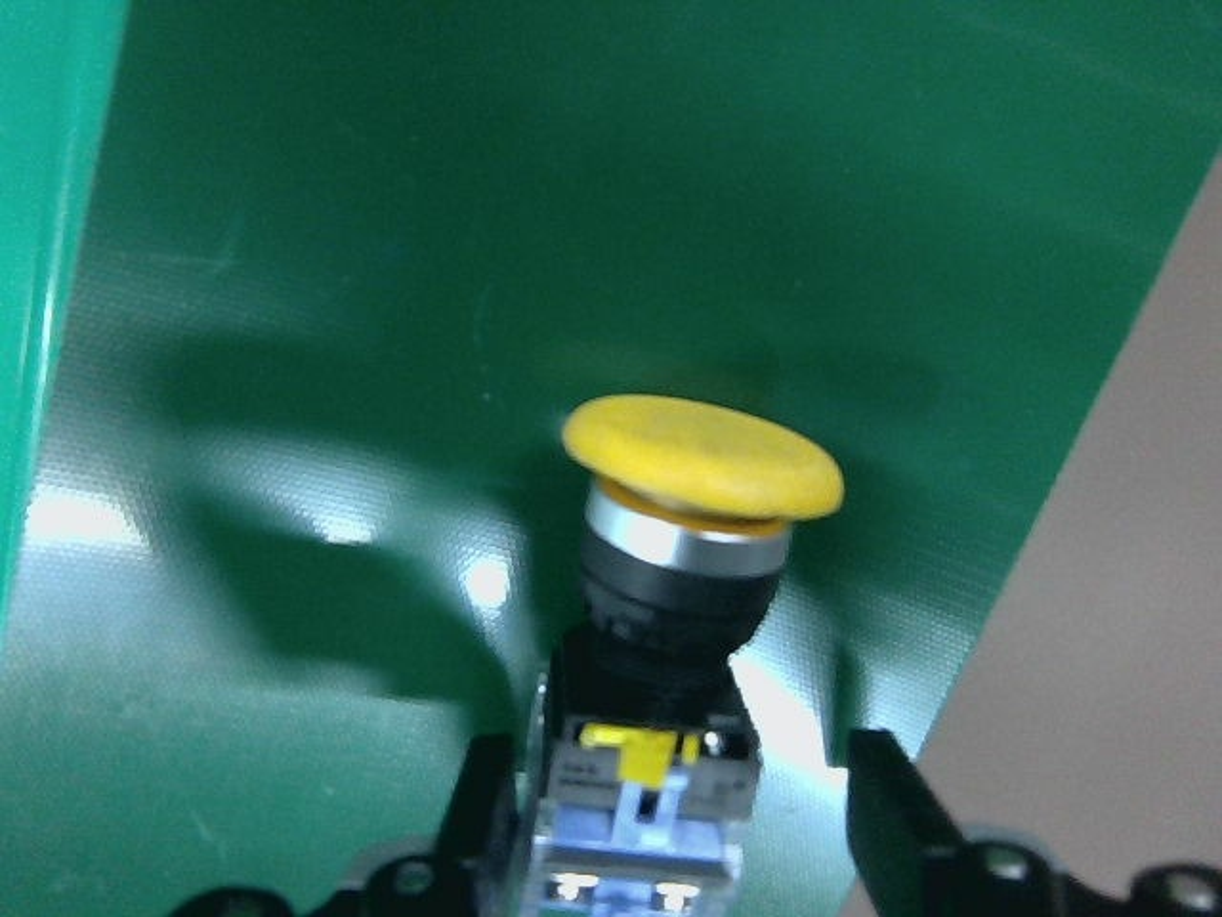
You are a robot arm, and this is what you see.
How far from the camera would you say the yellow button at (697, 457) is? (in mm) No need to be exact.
114 millimeters

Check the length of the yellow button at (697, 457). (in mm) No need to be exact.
40 millimeters

